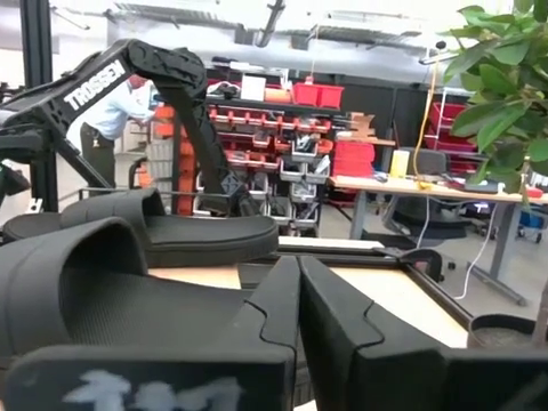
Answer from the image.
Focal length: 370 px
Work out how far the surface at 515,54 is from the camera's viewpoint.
Roughly 28.3 cm.
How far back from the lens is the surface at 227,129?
Estimated at 236.4 cm.
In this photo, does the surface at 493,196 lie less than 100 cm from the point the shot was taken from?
No
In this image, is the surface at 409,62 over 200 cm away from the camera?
Yes
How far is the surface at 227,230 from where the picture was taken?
I'd estimate 36.7 cm.
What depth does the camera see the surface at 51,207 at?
Somewhere near 67.8 cm.
